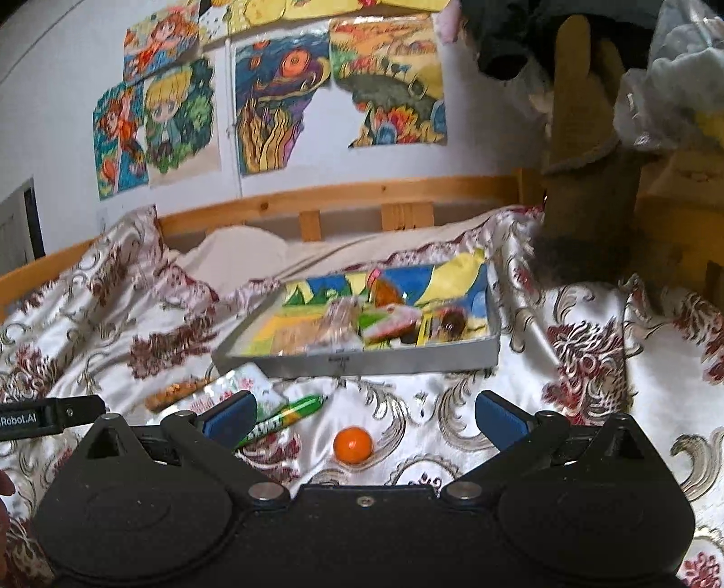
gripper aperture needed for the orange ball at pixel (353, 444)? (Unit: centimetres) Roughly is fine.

Around 4 centimetres.

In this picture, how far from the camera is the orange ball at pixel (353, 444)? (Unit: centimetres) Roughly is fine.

Around 27 centimetres.

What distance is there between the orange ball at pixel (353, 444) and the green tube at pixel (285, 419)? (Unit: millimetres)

Around 81 millimetres.

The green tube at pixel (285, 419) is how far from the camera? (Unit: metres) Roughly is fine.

Around 0.31 metres.

